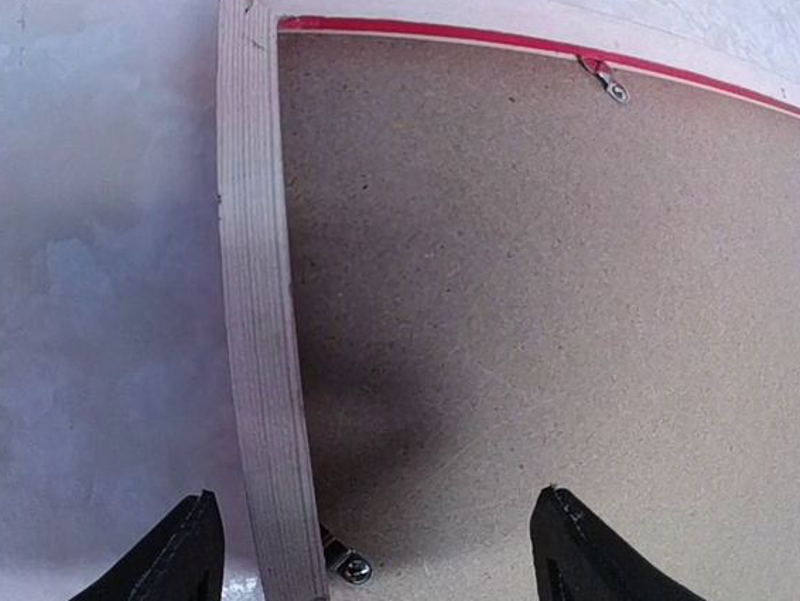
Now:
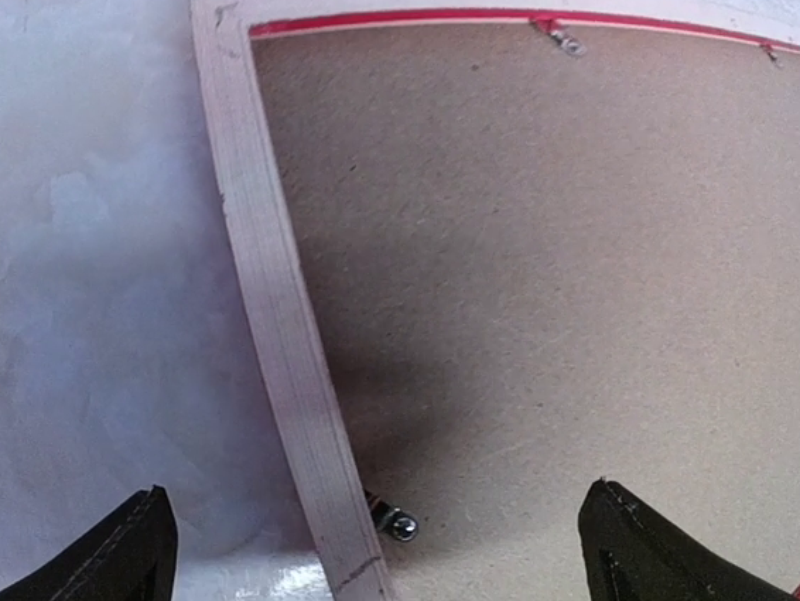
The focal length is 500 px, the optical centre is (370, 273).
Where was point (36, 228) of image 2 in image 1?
[32, 298]
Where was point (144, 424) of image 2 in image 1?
[150, 510]
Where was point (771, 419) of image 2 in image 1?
[770, 495]
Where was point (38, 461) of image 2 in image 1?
[40, 536]
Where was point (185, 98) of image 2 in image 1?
[198, 159]
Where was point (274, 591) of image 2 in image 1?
out of view
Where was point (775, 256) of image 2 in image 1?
[793, 333]
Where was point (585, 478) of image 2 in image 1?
hidden
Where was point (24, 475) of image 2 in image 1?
[26, 548]
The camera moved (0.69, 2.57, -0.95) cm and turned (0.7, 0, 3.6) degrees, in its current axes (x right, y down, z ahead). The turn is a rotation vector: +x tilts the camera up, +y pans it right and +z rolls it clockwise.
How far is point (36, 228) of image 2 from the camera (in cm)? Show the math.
Match in image 1: (32, 298)
Lens distortion: too large to triangulate
Estimated depth ≈ 11.8 cm
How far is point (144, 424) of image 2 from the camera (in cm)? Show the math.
Match in image 1: (150, 510)
Lens distortion: too large to triangulate
Estimated depth ≈ 11.9 cm
